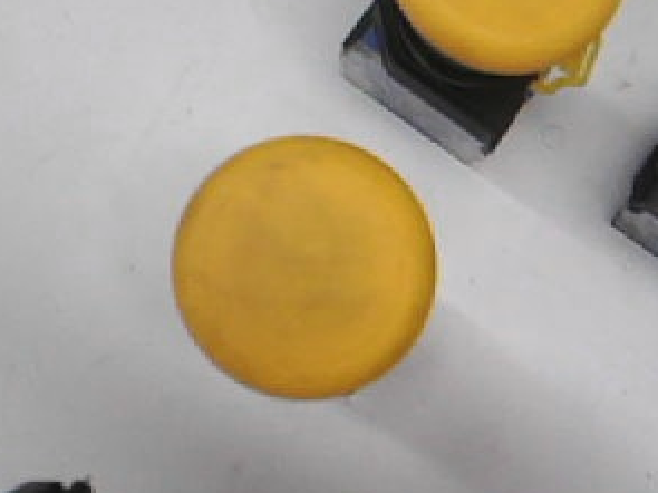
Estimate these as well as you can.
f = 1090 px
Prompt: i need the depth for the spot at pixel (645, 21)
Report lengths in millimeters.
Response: Depth: 245 mm.

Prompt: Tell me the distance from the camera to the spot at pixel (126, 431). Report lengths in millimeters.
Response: It's 229 mm away.

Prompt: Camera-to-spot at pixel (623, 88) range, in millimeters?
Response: 243 mm, roughly.

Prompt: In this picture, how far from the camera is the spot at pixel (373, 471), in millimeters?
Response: The depth is 230 mm.

